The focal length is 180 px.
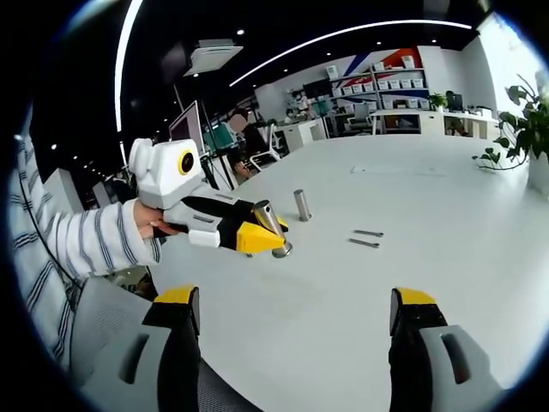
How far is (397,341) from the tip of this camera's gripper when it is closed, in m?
0.084

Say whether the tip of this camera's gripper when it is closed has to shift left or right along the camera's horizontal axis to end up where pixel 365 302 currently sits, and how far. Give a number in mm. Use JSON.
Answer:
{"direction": "right", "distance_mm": 92}

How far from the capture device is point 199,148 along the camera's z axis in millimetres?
679

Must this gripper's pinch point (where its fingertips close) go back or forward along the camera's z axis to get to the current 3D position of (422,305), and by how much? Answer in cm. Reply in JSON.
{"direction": "back", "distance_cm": 6.2}

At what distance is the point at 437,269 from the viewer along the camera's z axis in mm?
172

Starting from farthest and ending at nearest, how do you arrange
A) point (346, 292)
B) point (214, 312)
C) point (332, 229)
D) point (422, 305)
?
1. point (332, 229)
2. point (214, 312)
3. point (346, 292)
4. point (422, 305)

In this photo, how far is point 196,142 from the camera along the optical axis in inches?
26.80

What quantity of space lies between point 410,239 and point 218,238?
274 mm

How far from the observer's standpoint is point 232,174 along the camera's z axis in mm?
2260

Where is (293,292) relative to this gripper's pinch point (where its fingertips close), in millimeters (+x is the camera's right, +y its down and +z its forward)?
(7, 51, 107)

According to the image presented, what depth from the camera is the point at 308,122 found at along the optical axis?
345.9 cm

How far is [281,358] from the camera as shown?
0.152 m

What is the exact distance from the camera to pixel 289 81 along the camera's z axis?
15.676 ft

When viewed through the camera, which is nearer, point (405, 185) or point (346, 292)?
point (346, 292)

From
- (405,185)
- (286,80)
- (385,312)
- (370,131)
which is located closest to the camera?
(385,312)

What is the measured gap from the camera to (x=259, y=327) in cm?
19.6

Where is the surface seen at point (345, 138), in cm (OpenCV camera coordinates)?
(36.1, -43.6, 101.0)

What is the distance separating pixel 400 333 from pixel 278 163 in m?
0.881

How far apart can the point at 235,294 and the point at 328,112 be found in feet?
14.183

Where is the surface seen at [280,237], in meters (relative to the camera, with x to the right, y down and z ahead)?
(-0.006, 0.028, 0.183)

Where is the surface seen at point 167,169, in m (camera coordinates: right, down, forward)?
(-0.117, -0.040, 0.150)

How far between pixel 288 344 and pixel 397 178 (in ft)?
1.466

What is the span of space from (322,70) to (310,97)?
1858mm

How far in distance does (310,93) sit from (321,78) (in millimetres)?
1713

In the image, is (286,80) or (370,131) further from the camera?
(286,80)

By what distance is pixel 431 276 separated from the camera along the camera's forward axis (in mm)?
169
